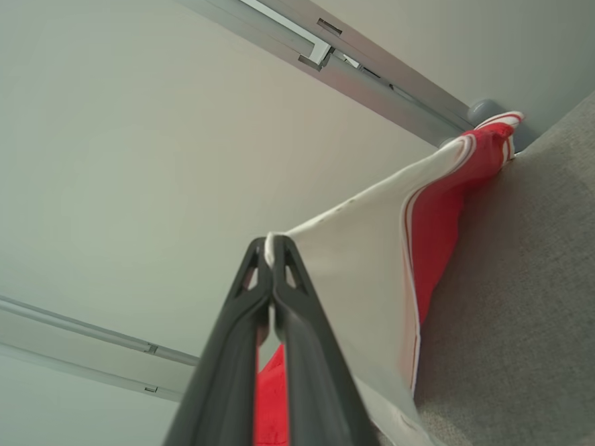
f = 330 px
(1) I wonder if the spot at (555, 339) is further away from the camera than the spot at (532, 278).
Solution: nope
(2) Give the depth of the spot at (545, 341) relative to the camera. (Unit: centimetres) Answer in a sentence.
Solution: The camera is 18.7 cm from the spot at (545, 341).
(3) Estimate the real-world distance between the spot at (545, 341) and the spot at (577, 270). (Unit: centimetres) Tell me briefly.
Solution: 4.2 cm or so.
